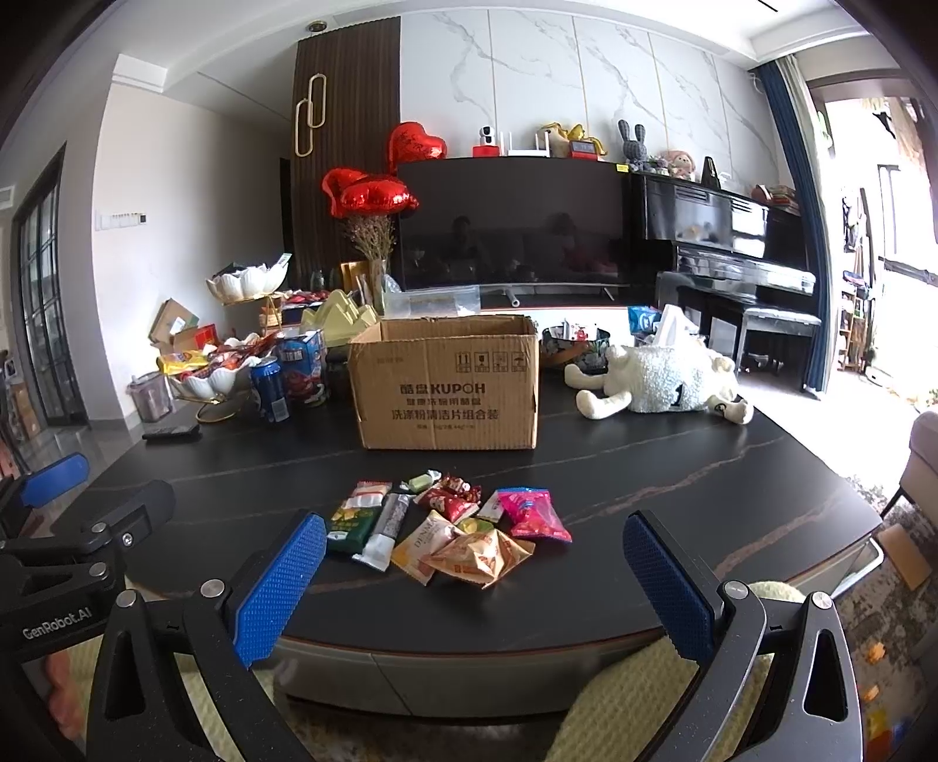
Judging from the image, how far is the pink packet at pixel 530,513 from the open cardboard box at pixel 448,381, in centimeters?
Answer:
18.6 centimeters
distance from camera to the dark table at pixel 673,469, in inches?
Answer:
16.1 inches
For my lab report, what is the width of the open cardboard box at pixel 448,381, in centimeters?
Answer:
23.1 centimeters
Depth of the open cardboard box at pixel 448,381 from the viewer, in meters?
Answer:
0.428 meters
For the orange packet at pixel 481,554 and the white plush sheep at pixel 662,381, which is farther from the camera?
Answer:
the white plush sheep
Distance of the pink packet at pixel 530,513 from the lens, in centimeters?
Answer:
32.2 centimeters
